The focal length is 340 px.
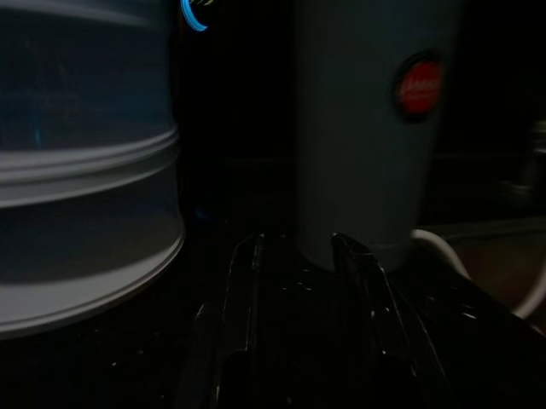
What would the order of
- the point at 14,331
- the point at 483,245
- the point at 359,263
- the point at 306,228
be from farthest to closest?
the point at 483,245 > the point at 306,228 > the point at 14,331 > the point at 359,263

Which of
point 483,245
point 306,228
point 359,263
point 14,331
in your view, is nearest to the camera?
point 359,263

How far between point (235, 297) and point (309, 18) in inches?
9.07

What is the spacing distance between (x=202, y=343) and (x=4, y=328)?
0.742ft

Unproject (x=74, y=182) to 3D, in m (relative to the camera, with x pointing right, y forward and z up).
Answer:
(-0.117, 0.198, 0.013)

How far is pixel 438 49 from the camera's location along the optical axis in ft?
0.76

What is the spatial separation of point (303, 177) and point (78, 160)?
0.584 feet

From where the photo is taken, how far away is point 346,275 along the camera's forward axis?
0.09 m

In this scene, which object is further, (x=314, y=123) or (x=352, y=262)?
(x=314, y=123)

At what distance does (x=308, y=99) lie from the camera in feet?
0.88

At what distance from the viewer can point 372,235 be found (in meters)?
0.28

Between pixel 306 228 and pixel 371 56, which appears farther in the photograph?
pixel 306 228

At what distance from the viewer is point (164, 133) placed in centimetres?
26.6

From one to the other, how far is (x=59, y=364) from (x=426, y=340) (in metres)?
0.23

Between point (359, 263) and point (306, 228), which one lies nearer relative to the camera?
point (359, 263)

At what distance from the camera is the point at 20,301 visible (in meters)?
0.22

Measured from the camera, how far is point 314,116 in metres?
0.27

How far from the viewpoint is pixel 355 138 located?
25.2cm

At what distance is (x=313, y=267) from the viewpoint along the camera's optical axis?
0.32m

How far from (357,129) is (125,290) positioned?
0.21 meters

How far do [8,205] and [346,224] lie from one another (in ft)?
0.76

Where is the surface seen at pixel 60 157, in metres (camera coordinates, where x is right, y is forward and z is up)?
(-0.126, 0.200, 0.029)

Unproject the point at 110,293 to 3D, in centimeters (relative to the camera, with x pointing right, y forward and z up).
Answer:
(-11.8, 24.4, -6.4)
